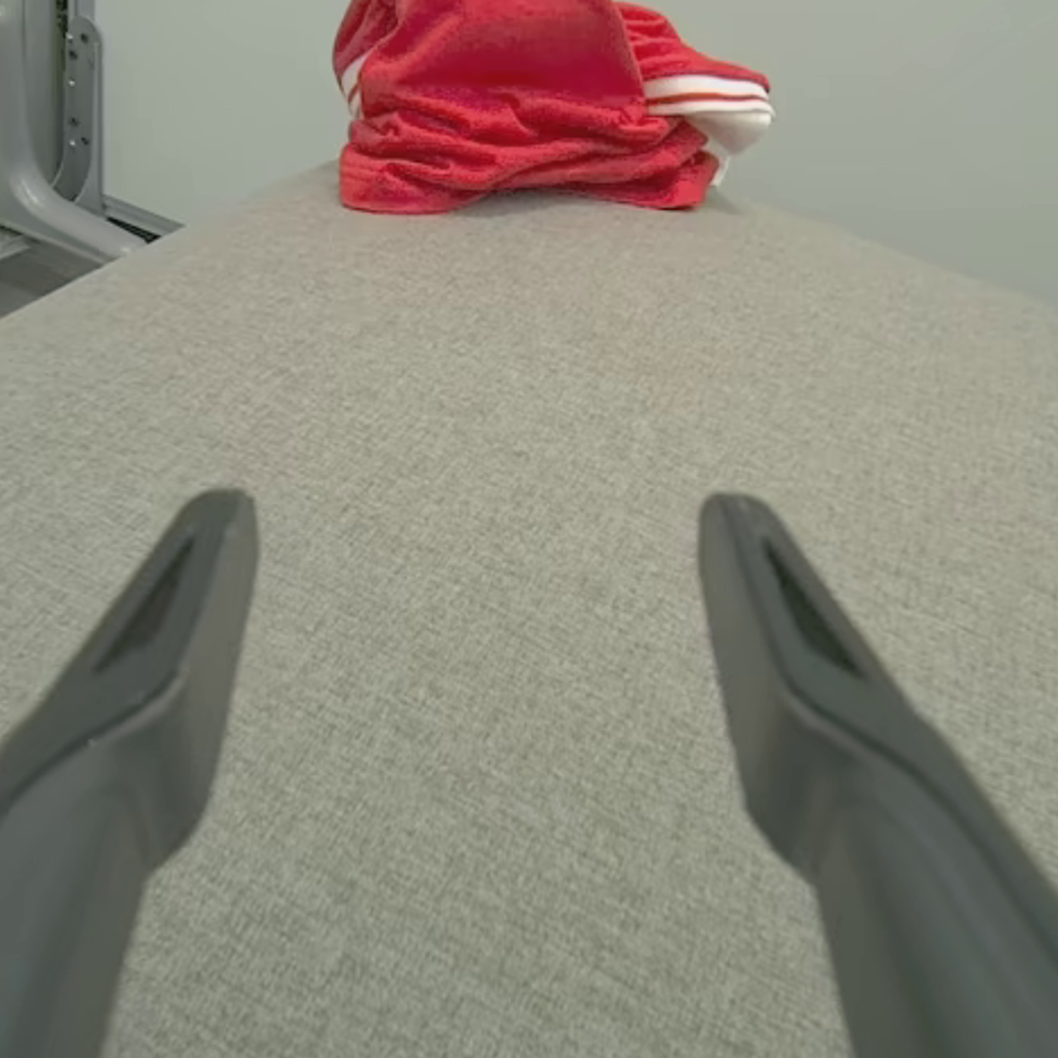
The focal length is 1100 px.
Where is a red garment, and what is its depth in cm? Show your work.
Pixel: (498, 59)
Edge pixels: (335, 45), (681, 39)
Size in the image = √((681 − 335)² + (45 − 39)²) = 346 px
Actual size ≈ 15.0 cm
Distance from the camera = focal length × actual size ÷ size in the image = 1100 × 15.0 ÷ 346 = 47.7 cm
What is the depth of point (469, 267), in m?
0.403
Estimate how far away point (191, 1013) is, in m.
0.192
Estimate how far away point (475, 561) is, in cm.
27.5
